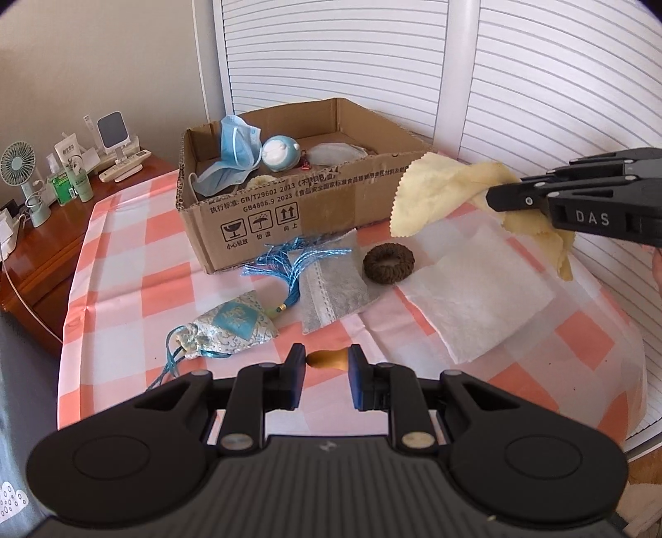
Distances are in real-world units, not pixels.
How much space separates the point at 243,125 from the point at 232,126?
0.040 feet

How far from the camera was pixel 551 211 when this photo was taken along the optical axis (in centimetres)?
11.9

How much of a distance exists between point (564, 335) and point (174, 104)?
1.068 meters

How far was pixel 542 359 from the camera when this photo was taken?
20.0 centimetres

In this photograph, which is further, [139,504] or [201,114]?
[201,114]

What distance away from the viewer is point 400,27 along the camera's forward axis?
1.329 ft

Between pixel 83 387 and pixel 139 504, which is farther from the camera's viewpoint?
pixel 83 387

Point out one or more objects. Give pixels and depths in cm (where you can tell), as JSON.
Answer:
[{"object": "blue round toy", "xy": [281, 153], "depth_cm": 33.6}, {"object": "white tissue", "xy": [476, 294], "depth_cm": 24.8}, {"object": "grey sachet", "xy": [329, 294], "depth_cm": 23.1}, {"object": "blue tasselled sachet", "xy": [234, 325], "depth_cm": 21.2}, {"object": "wooden nightstand", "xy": [37, 248]}, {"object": "brown hair scrunchie", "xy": [389, 263], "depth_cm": 27.4}]

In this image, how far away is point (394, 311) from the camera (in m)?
0.242

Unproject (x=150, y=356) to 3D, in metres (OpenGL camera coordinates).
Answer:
(-0.144, -0.066, -0.215)

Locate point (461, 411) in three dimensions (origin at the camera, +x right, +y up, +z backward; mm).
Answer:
(34, -35, -69)

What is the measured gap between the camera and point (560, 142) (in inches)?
12.67

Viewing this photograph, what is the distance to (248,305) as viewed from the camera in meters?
0.229

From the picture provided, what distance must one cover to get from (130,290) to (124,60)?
2.575 ft

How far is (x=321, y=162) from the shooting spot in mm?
364

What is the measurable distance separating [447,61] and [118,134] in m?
0.671

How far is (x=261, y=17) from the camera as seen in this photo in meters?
0.566

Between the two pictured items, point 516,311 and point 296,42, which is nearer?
point 516,311
